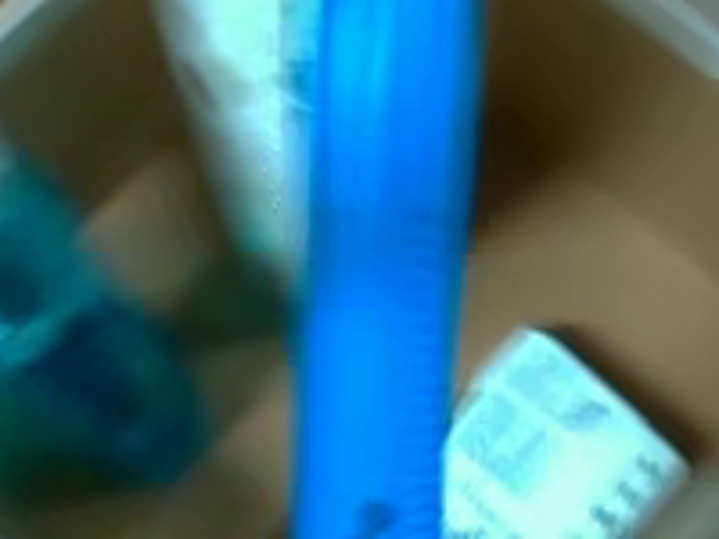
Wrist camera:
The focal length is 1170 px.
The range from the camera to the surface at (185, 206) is 0.35 meters.
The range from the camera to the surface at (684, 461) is 0.32 meters.
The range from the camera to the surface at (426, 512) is 0.08 meters.
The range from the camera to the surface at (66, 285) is 0.22 meters.
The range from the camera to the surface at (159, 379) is 0.28 meters.
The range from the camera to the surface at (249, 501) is 0.33 meters.
